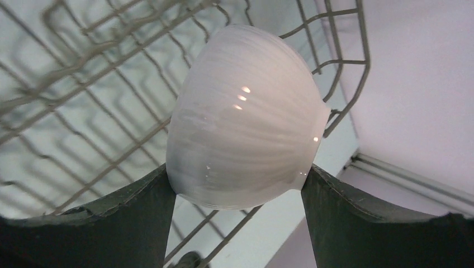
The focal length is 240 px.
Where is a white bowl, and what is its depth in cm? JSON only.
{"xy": [251, 115], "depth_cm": 10.3}
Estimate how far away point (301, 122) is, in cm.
11.3
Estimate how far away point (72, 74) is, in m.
0.19
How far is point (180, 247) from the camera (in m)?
0.30
